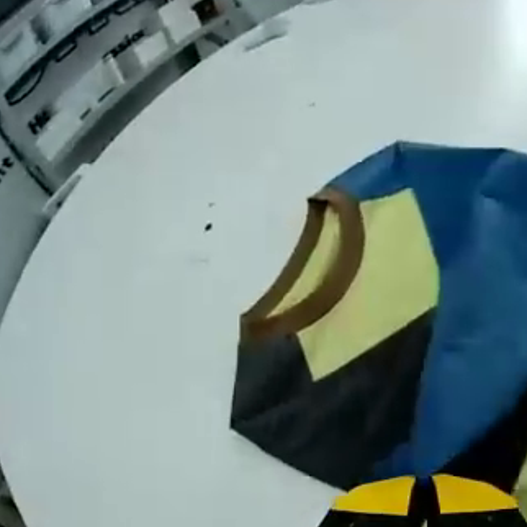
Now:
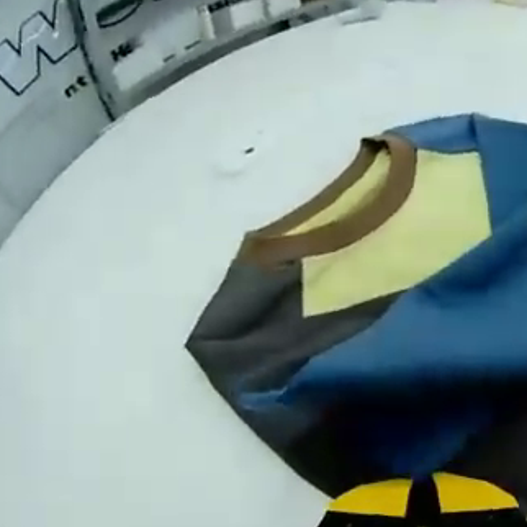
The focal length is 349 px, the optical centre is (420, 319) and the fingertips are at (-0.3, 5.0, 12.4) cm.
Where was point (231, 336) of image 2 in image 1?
[264, 410]
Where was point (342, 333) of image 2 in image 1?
[350, 387]
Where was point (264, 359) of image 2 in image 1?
[298, 423]
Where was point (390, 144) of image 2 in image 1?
[333, 202]
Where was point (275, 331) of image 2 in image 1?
[297, 398]
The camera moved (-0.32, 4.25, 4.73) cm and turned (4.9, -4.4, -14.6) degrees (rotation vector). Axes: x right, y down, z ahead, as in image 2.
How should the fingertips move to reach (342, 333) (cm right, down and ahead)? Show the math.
Match in image 1: (350, 387)
Lens distortion: small
With the camera's turn undone = (350, 387) rotated by (-4.9, 4.4, 14.6) degrees = (358, 400)
Shift in y = 400 - 333 = 67 px
Pixels from centre = 400 - 319 = 81 px
Depth = (focal length * move down - pixels from centre * move ahead) / shift = (349 * 4.25 - 81 * 4.73) / 67 = (1483.25 - 383.13) / 67 = 1100.12 / 67 = 16.4 cm
Right of the camera = (x - centre x) * depth / focal length = (342 - 420) * 16.4 / 349 = -3.7 cm
Down from the camera = (y - centre y) * depth / focal length = (333 - 319) * 16.4 / 349 = 0.7 cm
From the fingertips = (right, down, depth) - fingertips = (-3.7, 0.7, 16.4) - (-0.3, 5.0, 12.4) = (-3.4, -4.3, 4.0) cm
Would closing now pinch that exact spot? no
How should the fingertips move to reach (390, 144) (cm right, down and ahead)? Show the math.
Match in image 1: (333, 202)
Lens distortion: too large to triangulate
Estimated depth ≈ 23.1 cm
Right of the camera ≈ -2.2 cm
Down from the camera ≈ -12.7 cm
From the fingertips = (right, down, depth) - fingertips = (-2.2, -12.7, 23.1) - (-0.3, 5.0, 12.4) = (-1.9, -17.7, 10.7) cm
Would closing now pinch that exact spot? no
